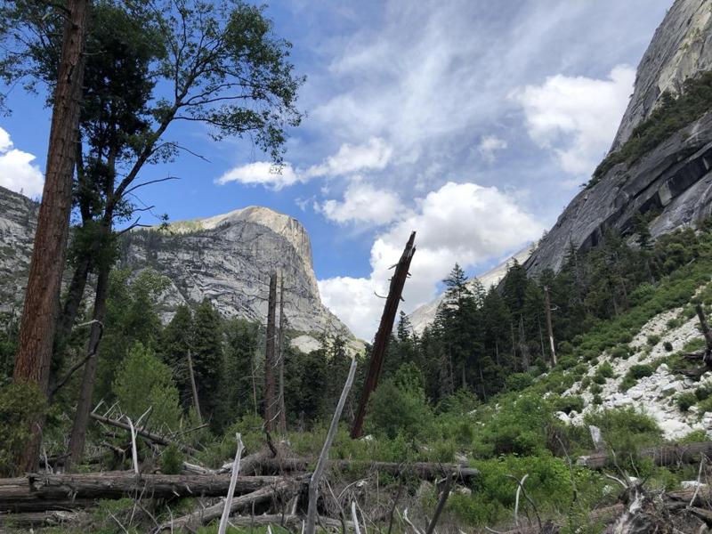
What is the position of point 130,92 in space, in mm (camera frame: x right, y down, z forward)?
(-5023, -3893, 10227)

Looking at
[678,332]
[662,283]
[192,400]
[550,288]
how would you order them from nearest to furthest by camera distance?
1. [678,332]
2. [662,283]
3. [192,400]
4. [550,288]

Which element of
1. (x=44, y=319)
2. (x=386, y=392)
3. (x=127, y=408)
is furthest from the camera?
(x=127, y=408)

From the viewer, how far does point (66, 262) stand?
354 inches

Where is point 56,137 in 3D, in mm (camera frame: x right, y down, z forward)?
(-4502, -1947, 6906)

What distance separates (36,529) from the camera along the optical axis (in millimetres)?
4676

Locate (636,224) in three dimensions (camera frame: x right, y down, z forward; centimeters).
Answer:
(2745, -413, 4491)

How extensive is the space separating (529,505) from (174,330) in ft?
116

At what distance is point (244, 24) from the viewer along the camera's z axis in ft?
33.2

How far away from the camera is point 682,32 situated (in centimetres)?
7031

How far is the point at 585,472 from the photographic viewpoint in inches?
265

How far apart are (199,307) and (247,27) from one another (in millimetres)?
31961

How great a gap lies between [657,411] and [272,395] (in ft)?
41.3

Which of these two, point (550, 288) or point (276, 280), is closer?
point (276, 280)

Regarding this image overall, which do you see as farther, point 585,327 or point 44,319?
point 585,327

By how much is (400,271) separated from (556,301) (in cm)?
3514

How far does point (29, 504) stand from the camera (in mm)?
4859

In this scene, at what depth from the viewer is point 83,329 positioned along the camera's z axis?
12.3m

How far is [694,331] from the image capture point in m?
17.4

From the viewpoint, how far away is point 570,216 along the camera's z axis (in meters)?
64.9

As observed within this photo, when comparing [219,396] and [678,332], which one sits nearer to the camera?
[678,332]

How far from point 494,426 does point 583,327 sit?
28.2 m

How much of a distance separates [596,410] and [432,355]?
3259cm
